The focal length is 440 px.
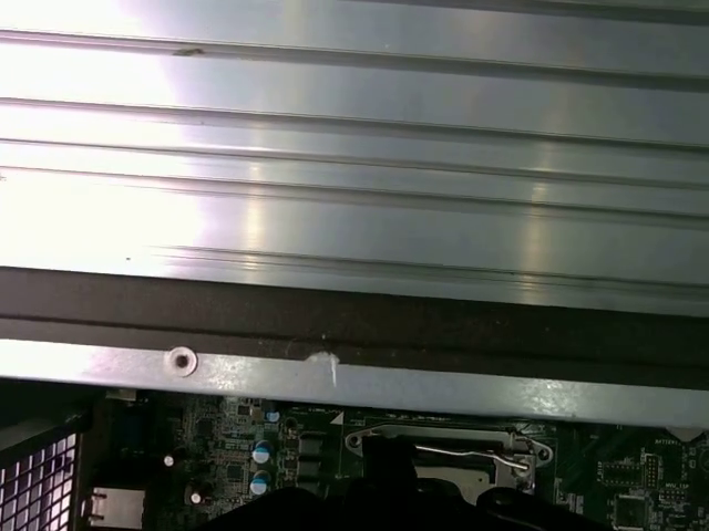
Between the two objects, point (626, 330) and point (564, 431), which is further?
point (564, 431)

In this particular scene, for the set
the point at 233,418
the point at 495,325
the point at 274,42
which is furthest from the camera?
the point at 233,418

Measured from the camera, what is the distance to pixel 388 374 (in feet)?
0.234

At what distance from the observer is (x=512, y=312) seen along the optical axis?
0.071 m

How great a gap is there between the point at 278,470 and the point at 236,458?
22mm

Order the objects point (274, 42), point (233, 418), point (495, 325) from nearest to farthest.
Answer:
point (495, 325), point (274, 42), point (233, 418)

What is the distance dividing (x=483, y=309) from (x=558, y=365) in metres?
0.015

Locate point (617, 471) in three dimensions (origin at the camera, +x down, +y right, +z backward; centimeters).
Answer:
(10.0, 13.2, -21.7)

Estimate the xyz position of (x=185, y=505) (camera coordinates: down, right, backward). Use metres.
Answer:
(0.116, -0.083, -0.216)

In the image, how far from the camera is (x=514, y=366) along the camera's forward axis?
71 millimetres

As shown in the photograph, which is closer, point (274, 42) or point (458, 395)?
point (458, 395)

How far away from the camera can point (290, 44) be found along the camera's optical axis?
19.8cm

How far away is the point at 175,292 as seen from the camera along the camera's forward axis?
0.071 meters

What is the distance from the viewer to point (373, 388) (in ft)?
0.234

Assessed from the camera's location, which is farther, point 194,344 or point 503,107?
point 503,107

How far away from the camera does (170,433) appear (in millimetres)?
218

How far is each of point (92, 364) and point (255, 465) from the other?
16.6cm

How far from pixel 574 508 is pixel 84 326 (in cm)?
23.8

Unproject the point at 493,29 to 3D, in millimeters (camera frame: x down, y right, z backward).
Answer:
(-107, 62, -192)

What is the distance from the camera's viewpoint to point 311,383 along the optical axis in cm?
7.2

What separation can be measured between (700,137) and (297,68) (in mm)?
188

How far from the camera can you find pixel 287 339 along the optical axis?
0.234 feet
